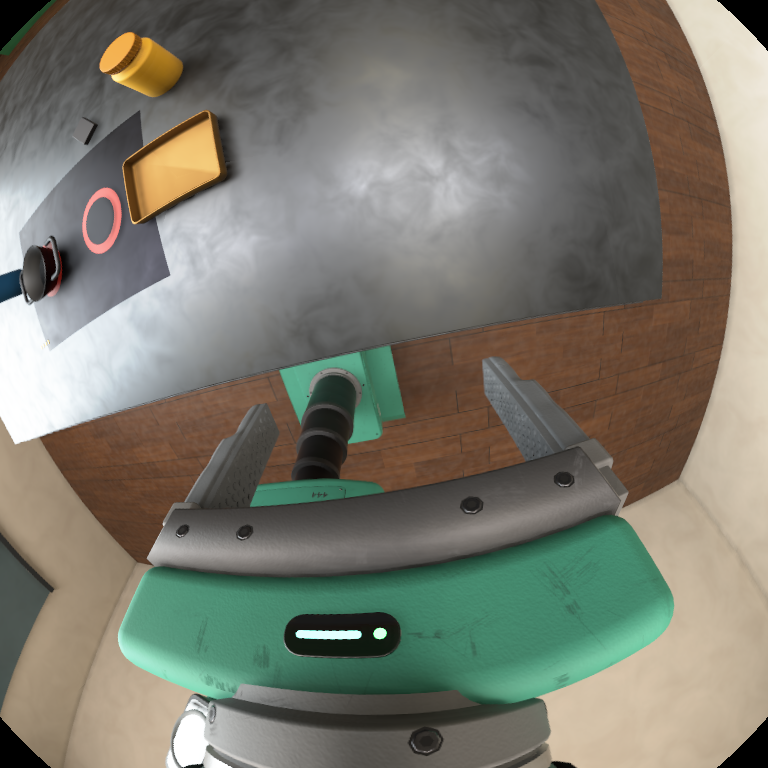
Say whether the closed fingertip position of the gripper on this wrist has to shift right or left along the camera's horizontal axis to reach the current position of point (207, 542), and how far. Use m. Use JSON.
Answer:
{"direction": "left", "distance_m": 0.037}

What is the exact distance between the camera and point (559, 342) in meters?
1.306

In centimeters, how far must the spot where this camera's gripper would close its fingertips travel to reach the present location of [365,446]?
142.4

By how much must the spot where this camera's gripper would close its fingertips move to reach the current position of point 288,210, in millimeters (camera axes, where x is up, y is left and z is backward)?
(221, 113, -171)

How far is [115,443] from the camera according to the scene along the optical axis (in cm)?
154.1

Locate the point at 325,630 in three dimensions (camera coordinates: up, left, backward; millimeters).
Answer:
(-39, 9, -36)

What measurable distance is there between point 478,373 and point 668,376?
1447 millimetres

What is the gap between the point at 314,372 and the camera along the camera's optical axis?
3.574 feet

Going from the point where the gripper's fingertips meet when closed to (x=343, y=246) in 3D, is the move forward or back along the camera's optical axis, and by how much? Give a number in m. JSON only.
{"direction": "forward", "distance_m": 0.196}

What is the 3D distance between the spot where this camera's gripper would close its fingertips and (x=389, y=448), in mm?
1434

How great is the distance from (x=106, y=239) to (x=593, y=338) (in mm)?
1802

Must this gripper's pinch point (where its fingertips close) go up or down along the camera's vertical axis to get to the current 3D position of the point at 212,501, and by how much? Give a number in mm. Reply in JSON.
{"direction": "down", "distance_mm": 34}

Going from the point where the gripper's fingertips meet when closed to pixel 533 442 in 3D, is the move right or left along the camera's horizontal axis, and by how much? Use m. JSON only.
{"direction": "right", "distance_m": 0.055}

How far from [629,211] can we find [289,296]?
528 millimetres

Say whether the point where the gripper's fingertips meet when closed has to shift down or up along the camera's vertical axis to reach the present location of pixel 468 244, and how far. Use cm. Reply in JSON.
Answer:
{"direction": "up", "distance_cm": 18.3}

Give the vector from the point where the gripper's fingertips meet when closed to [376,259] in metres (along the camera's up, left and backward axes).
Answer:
(0.161, 0.005, -0.204)

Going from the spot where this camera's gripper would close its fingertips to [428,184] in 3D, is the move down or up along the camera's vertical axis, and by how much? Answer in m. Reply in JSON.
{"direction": "up", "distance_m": 0.249}

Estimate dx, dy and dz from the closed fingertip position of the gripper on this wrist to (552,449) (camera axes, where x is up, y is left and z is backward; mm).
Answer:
(-12, -55, 73)

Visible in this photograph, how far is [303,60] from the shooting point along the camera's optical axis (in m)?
0.224

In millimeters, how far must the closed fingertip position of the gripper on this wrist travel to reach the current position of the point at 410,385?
1244
